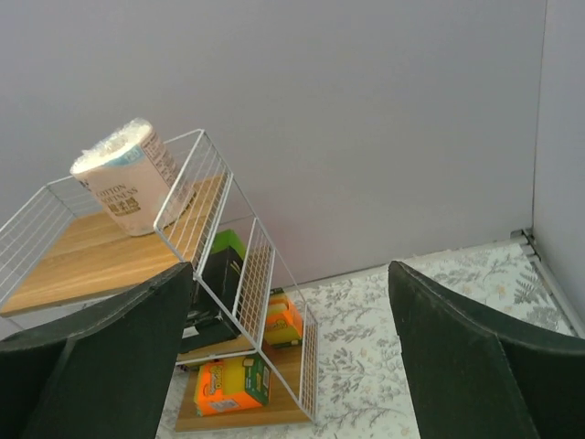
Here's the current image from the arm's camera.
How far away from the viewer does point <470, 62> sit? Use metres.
The estimated depth of point <470, 62> from the camera is 0.533 m.

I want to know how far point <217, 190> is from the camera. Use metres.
From where the picture was taken, point <217, 190> is about 0.478 m away.

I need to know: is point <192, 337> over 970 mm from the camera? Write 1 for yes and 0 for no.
0

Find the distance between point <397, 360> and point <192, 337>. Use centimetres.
Point <397, 360> and point <192, 337> sit about 37.7 cm from each other.

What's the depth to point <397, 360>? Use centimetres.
The distance from the camera to point <397, 360> is 64.8 cm.

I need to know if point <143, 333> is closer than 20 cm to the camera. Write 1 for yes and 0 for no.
1

